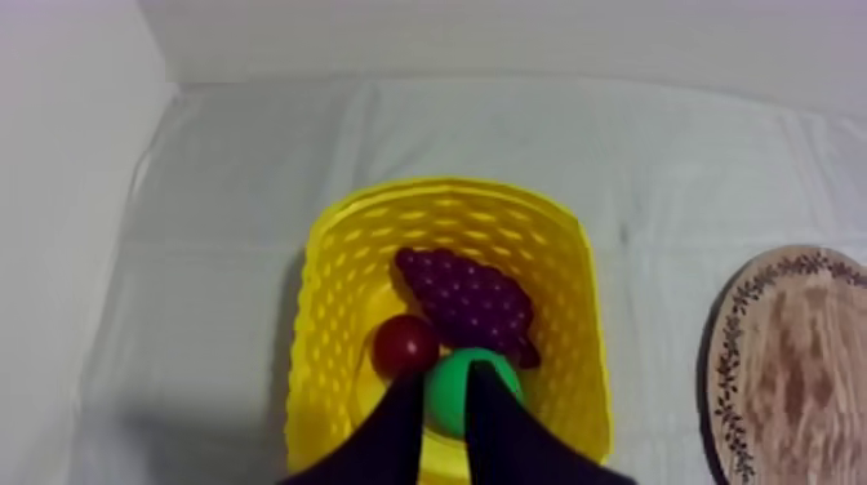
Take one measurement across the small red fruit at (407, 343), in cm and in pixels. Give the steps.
True span ≈ 5.3 cm
Edge pixels: (370, 356), (435, 334)
Span in pixels = √((435 - 370)² + (356 - 334)²) = 69 px
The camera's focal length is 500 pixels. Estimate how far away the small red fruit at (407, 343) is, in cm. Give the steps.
Depth = focal length × true span / span in pixels = 500 × 5.3 / 69 = 38.4 cm
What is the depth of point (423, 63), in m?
0.541
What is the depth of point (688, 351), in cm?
38.9
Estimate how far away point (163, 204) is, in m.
0.473
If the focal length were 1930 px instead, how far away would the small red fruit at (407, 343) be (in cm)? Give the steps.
Depth = focal length × true span / span in pixels = 1930 × 5.3 / 69 = 148.2 cm
